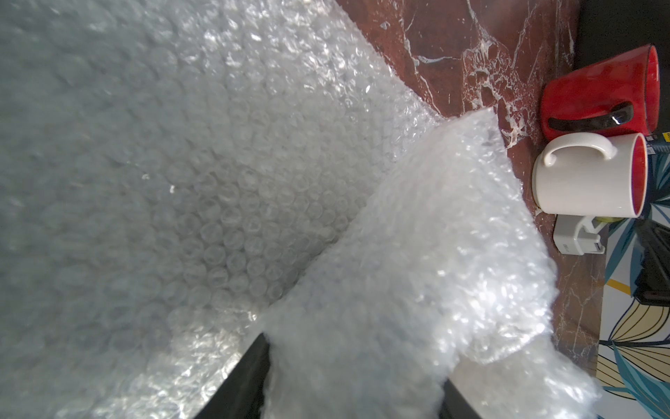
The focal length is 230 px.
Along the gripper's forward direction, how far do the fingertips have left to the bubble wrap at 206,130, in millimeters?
About 41 mm along the axis.
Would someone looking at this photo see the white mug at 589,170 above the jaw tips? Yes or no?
Yes.
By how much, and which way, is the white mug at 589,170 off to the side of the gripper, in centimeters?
Something like 27.8 cm right.
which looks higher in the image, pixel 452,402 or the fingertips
The fingertips are higher in the image.
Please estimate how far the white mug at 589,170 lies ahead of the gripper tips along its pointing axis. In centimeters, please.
I'd say 18.1 cm.
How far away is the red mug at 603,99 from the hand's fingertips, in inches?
Around 14.4 in to the red mug at 603,99.
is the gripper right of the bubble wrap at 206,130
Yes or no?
Yes
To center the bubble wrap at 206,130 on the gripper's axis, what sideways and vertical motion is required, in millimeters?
Shift 55 mm left and 71 mm up.
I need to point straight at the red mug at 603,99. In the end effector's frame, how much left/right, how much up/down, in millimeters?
Go 290 mm right and 73 mm up.
